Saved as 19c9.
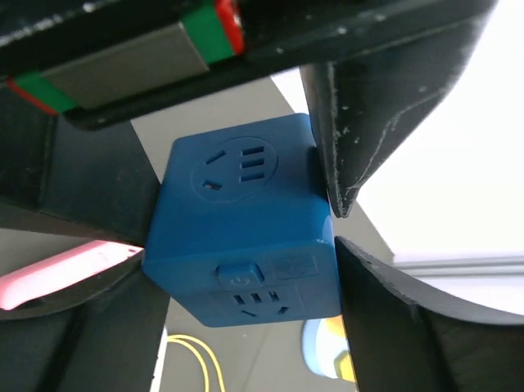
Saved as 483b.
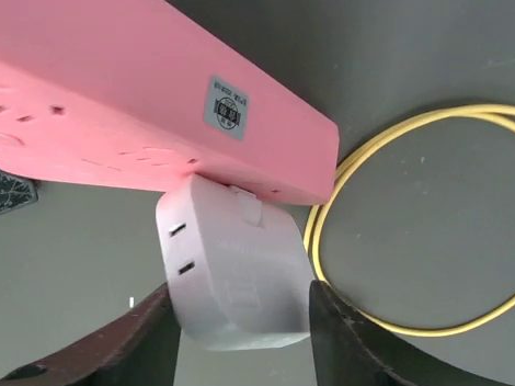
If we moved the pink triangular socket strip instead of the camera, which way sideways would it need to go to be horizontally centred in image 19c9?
right

